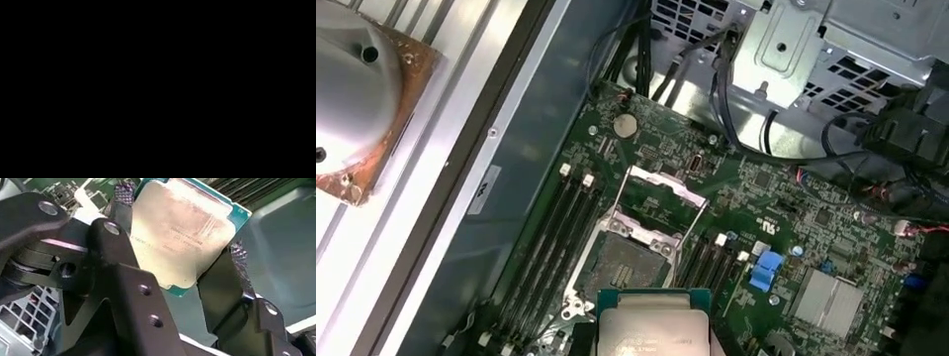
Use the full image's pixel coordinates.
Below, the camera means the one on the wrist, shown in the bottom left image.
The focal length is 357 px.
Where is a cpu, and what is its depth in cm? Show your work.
Location: (185, 226)
Opposite edges: (132, 203), (217, 256)
Span in pixels = √((217 − 132)² + (256 − 203)²) = 100 px
Physical span ≈ 4.2 cm
Distance from the camera = focal length × physical span ÷ span in pixels = 357 × 4.2 ÷ 100 = 15.0 cm
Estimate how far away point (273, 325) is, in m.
0.112
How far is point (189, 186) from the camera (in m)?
0.137
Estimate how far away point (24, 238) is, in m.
0.091
